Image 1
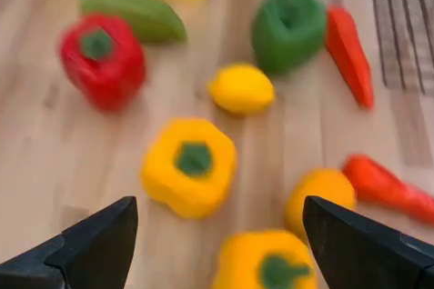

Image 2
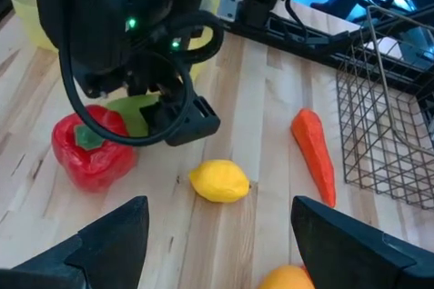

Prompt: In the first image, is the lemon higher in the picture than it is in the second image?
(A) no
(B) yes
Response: (B)

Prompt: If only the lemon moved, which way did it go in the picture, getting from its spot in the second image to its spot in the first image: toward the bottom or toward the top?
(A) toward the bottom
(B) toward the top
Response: (B)

